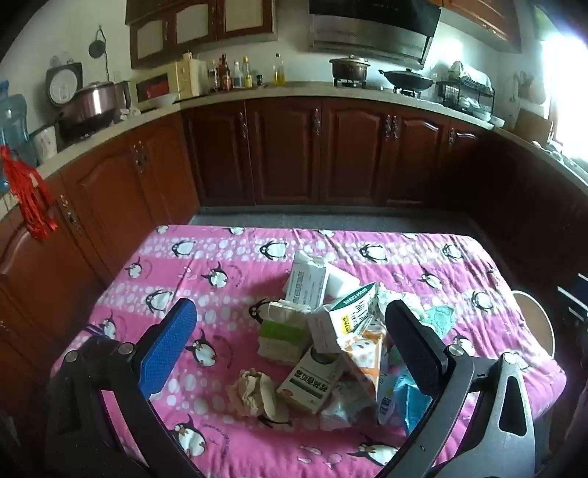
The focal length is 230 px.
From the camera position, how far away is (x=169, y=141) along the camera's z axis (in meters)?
0.994

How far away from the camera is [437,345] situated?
68mm

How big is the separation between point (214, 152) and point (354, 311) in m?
1.254

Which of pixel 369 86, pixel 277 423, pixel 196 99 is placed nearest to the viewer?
pixel 277 423

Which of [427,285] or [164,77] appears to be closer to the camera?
[427,285]

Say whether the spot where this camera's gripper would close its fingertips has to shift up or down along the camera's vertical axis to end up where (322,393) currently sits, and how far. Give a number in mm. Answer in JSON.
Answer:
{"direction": "down", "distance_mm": 131}

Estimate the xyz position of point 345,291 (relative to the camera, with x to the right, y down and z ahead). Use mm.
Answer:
(71, 67, 288)

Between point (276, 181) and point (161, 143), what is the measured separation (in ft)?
2.320

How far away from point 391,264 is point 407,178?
3.644ft

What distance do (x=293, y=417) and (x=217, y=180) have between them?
134.5 cm

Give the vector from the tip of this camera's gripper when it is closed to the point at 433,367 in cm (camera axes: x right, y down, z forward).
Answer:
(5.2, 1.1, -6.9)

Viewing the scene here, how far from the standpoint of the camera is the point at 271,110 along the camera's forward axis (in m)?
1.059

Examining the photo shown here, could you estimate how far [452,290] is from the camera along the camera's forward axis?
0.332 metres

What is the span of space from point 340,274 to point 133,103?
5.702 ft

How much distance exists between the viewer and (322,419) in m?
0.167

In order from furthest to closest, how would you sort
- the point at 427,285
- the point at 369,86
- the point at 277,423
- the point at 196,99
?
the point at 369,86 → the point at 196,99 → the point at 427,285 → the point at 277,423

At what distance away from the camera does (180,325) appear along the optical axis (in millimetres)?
93

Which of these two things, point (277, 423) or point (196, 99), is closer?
point (277, 423)

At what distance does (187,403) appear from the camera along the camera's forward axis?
20.7 cm

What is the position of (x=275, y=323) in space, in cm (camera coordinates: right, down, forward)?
(-1.9, 9.8, 25.8)

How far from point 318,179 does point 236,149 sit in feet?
1.690

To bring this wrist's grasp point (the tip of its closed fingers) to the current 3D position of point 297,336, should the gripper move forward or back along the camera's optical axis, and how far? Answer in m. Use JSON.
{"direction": "forward", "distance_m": 0.121}

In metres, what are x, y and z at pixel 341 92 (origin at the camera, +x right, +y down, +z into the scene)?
(0.258, -0.766, 0.966)

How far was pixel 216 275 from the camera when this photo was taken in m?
0.384

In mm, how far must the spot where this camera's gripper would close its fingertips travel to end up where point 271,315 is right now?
143

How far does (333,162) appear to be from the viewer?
123.8 cm

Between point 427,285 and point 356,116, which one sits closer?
point 427,285
